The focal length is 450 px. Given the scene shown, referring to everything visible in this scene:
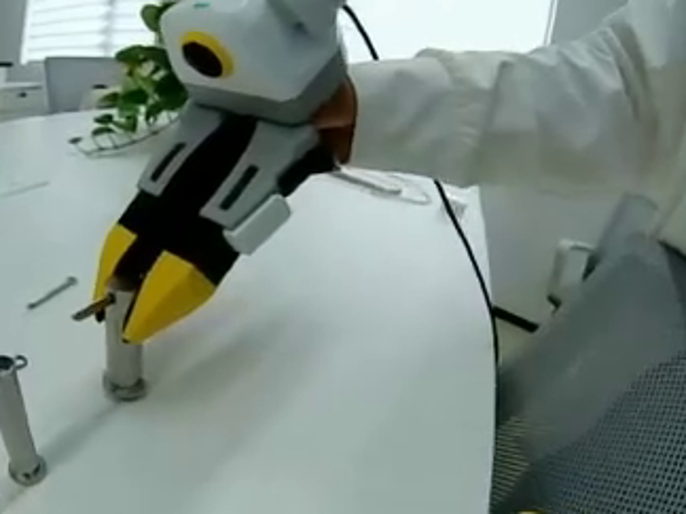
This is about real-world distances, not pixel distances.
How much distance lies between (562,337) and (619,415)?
9.1 cm

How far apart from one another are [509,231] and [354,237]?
207.6 centimetres

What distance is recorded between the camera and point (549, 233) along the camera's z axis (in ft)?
7.684

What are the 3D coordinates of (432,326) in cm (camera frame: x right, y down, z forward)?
(8.1, 6.0, 39.5)

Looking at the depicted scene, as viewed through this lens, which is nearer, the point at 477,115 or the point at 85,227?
the point at 477,115

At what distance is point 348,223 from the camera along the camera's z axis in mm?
615

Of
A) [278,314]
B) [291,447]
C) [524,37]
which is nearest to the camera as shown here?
[291,447]

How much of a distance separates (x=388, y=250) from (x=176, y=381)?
354mm

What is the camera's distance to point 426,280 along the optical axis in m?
0.498

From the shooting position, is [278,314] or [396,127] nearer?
[396,127]

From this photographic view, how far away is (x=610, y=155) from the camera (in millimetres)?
272

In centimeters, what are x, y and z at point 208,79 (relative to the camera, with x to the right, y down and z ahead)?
(-5.9, -8.6, 19.5)

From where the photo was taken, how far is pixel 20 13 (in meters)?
2.943

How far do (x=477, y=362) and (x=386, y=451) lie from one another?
6.07 inches

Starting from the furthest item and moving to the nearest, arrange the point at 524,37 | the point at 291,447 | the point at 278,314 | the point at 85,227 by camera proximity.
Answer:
the point at 524,37
the point at 85,227
the point at 278,314
the point at 291,447

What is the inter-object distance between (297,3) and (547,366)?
296 millimetres

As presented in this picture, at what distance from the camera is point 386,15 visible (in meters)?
2.291

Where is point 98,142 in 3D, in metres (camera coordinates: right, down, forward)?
(-0.461, -0.242, 0.771)

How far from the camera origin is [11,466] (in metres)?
0.140

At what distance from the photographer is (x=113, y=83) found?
1.576 meters

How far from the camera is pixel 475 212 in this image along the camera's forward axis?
0.961 metres

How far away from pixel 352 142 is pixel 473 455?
7.83 inches

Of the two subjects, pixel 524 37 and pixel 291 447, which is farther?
pixel 524 37
